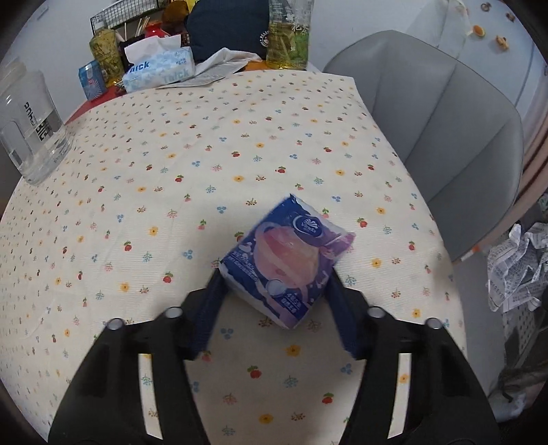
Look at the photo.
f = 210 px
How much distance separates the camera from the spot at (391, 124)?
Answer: Approximately 373 millimetres.
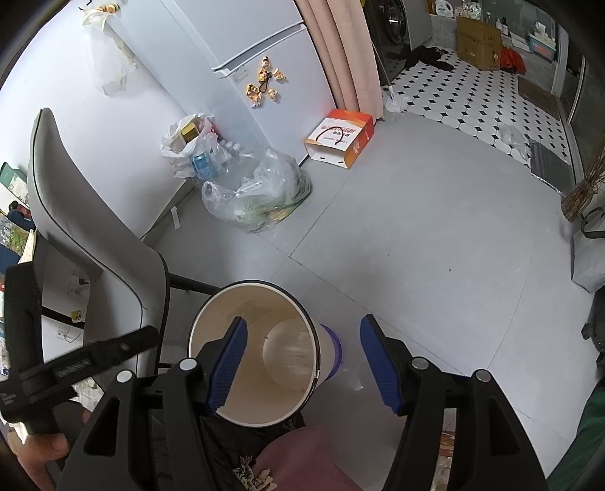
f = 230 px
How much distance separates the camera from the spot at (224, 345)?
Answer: Approximately 92 millimetres.
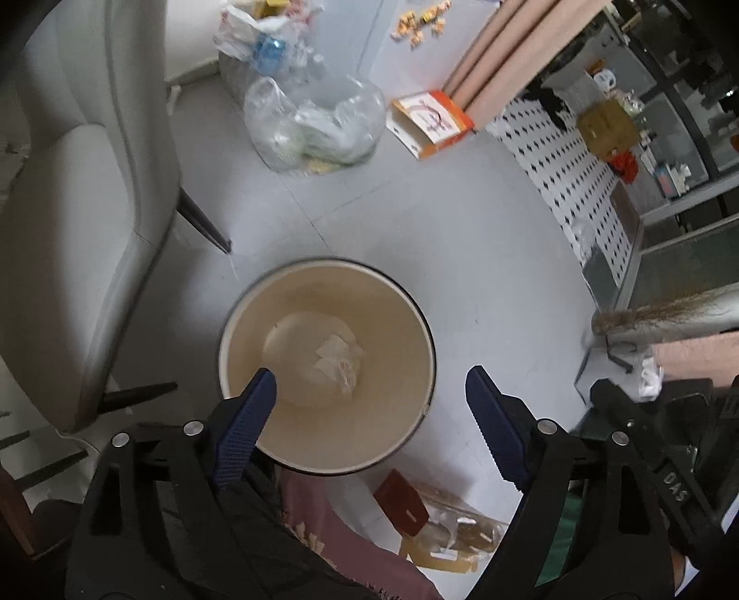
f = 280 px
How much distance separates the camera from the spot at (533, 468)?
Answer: Approximately 56 millimetres.
